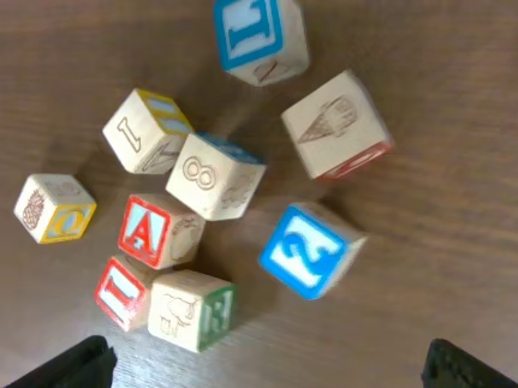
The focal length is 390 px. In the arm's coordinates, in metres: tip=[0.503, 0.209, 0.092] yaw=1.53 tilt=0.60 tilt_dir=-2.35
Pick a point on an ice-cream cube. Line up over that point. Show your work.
Ice-cream cube: at (338, 124)
Where the gripper would land: (361, 282)
Gap right in the image ≈ -0.003 m
Gap up in the image ≈ 0.069 m
Image right, in the arm's axes = (cos(yaw), sin(yaw)) = (cos(1.53), sin(1.53)) = (0.041, 0.999)
Image up, in the arm's axes = (-sin(yaw), cos(yaw)) = (-0.999, 0.041)
Move = gap right × image right + gap up × image up = -0.003 × (0.041, 0.999) + 0.069 × (-0.999, 0.041) = (-0.069, 0.000) m
Goal = tip + move = (0.503, 0.209) + (-0.069, 0.000) = (0.434, 0.209) m
Distance to move = √((-0.069)² + 0.000²) = 0.069 m
Lined up before the move (within 0.02 m)? 0.069 ≥ 0.02, so no
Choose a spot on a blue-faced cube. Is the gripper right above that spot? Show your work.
Blue-faced cube: at (313, 250)
Where the gripper would land: (361, 282)
Gap right in the image ≈ -0.013 m
Gap up in the image ≈ 0.017 m
Image right, in the arm's axes = (cos(yaw), sin(yaw)) = (cos(1.53), sin(1.53)) = (0.041, 0.999)
Image up, in the arm's axes = (-sin(yaw), cos(yaw)) = (-0.999, 0.041)
Move = gap right × image right + gap up × image up = -0.013 × (0.041, 0.999) + 0.017 × (-0.999, 0.041) = (-0.018, -0.012) m
Goal = tip + move = (0.503, 0.209) + (-0.018, -0.012) = (0.485, 0.197) m
Distance to move = √((-0.018)² + (-0.012)²) = 0.022 m
Lined up (within 0.02 m)? 0.022 ≥ 0.02, so no
